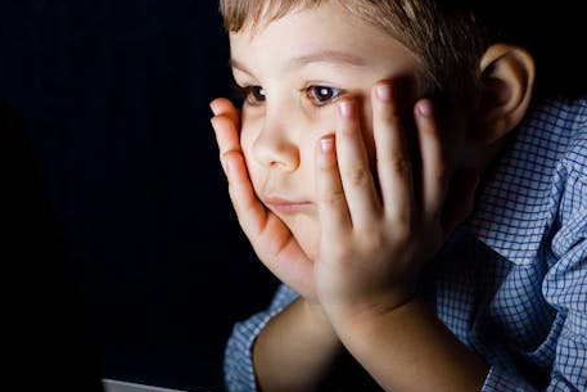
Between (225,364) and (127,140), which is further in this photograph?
(127,140)

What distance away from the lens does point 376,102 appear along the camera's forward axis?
84 centimetres

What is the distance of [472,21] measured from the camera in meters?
0.93

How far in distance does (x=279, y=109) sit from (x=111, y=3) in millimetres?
487

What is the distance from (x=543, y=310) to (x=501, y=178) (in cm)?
14

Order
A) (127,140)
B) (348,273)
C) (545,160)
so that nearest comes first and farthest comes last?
(348,273)
(545,160)
(127,140)

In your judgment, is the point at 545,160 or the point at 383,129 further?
the point at 545,160

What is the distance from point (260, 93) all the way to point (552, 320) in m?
0.36

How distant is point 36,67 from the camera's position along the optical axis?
49.2 inches

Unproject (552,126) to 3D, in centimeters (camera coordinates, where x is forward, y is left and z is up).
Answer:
(101, -24, 6)

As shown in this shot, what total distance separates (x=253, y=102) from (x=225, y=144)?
5 centimetres

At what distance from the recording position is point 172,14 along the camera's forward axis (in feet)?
4.37

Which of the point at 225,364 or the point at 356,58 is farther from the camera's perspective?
the point at 225,364

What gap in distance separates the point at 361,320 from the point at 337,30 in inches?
9.2

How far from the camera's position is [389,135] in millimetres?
836

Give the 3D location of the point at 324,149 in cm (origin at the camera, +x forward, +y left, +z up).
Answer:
(83, -2, 4)

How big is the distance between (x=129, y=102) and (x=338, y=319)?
578 mm

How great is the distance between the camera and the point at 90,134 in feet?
4.22

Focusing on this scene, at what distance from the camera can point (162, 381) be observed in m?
1.00

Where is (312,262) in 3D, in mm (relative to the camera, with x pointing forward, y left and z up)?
(964, -17, -61)

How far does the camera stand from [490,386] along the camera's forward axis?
2.58ft

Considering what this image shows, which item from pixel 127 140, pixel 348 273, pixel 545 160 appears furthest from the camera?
pixel 127 140

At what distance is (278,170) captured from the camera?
899mm
